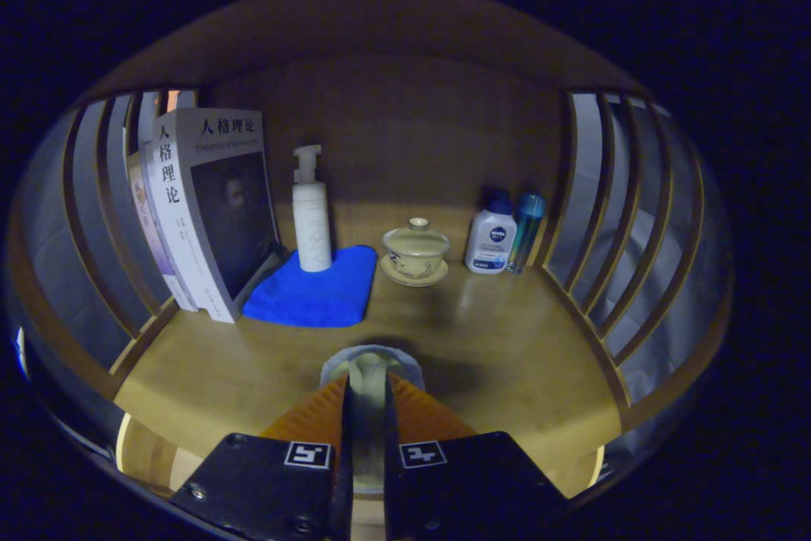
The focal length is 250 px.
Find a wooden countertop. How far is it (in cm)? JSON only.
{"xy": [502, 345], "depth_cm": 21.0}
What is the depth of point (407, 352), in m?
0.21
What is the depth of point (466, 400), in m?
0.16
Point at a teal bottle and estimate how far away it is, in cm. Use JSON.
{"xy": [526, 230], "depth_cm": 28.7}
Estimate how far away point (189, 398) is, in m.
0.15
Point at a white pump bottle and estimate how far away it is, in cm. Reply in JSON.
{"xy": [312, 211], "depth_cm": 28.1}
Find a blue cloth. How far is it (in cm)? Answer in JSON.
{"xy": [318, 295], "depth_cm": 24.8}
